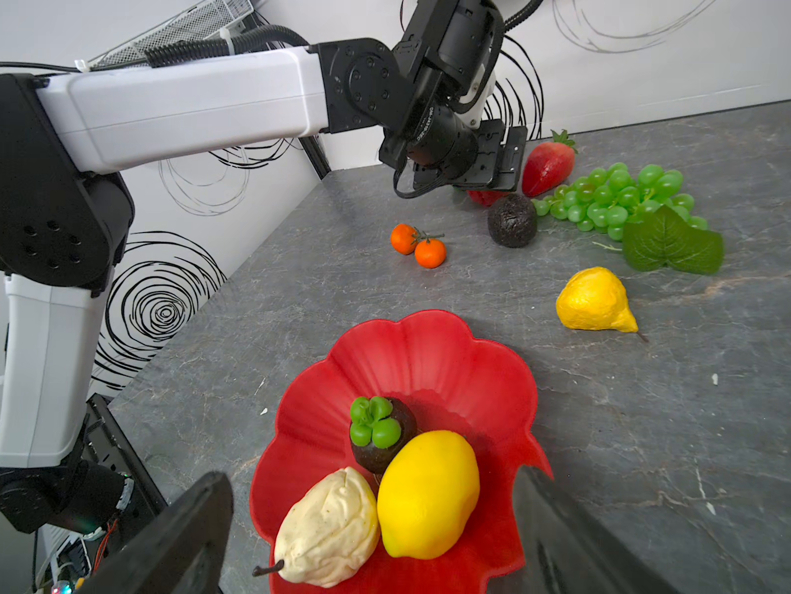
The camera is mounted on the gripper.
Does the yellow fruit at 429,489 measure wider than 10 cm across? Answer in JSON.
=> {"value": false}
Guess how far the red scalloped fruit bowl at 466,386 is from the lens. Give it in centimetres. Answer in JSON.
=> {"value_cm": 31.2}
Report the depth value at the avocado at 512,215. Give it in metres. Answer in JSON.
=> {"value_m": 0.389}
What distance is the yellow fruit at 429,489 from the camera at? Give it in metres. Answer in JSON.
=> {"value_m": 0.222}
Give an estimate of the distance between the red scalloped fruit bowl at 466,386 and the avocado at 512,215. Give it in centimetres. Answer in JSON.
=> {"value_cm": 19.9}
